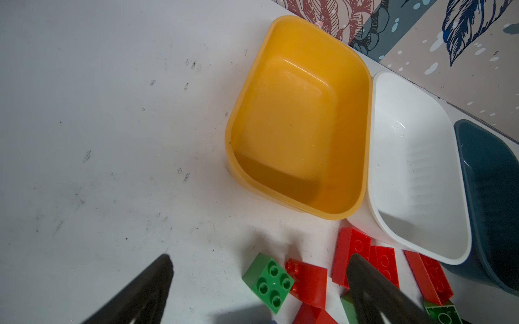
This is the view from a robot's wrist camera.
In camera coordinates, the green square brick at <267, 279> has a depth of 16.9 cm.
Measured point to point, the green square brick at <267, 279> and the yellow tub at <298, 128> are 18.9 cm apart.
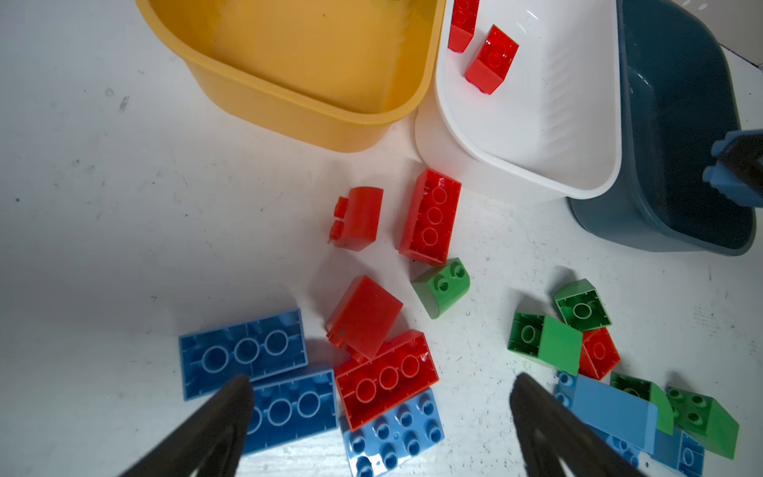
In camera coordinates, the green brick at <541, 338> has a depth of 20.2 cm.
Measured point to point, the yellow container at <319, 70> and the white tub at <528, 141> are 21.0 cm apart.
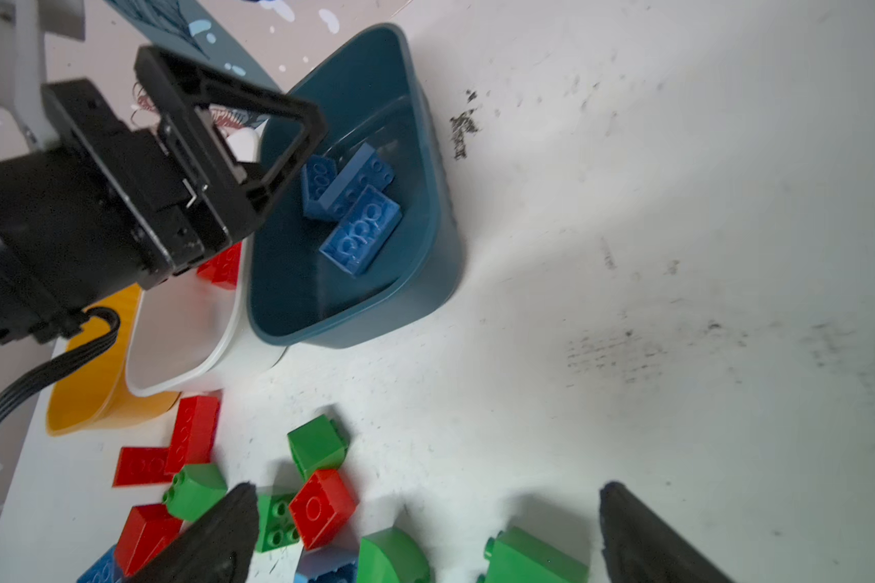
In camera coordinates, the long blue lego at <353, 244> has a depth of 27.6 cm.
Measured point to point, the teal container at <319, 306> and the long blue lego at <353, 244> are 6.5 cm apart.
